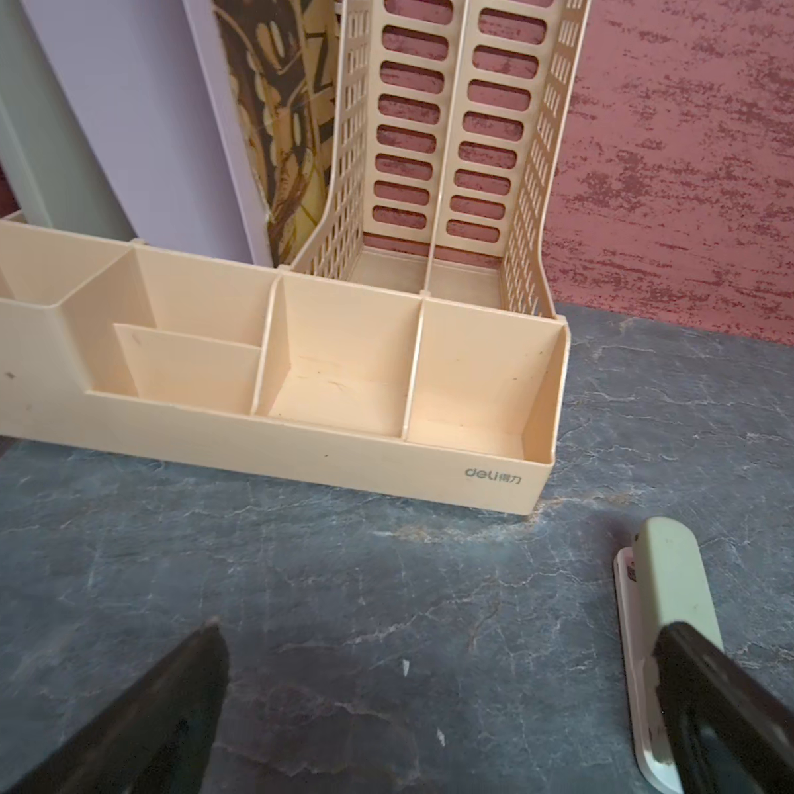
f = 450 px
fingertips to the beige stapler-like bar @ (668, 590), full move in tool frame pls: Right: 10.5 cm, down: 8.0 cm, forward: 8.2 cm.
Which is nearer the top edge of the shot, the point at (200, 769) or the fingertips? The fingertips.
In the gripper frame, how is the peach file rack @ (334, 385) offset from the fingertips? Left: 6.7 cm, down: 3.5 cm, forward: 19.2 cm.
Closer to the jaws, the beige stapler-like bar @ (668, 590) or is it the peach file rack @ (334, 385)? The beige stapler-like bar.
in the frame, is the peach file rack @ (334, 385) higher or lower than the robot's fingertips Higher.
